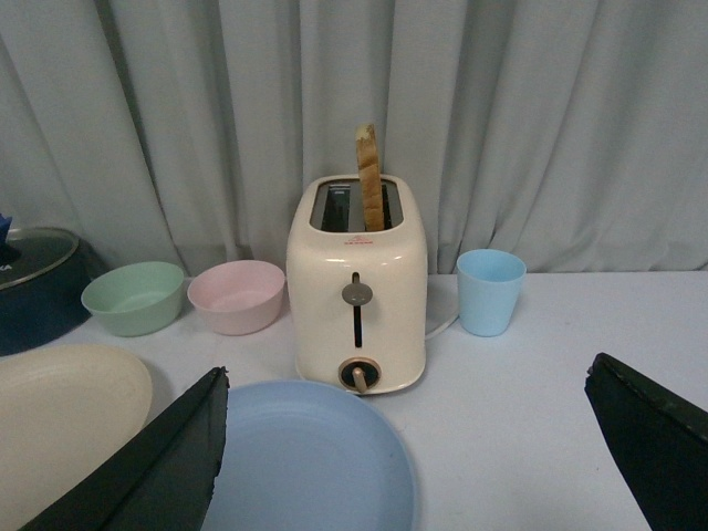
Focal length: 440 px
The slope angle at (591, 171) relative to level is 89°.
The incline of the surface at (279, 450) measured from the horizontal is 2°.
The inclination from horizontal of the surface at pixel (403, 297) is 84°.
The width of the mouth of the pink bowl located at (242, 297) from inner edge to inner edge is 10.7 centimeters.
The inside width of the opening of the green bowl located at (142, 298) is 10.6 centimeters.
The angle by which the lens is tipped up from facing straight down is 60°.
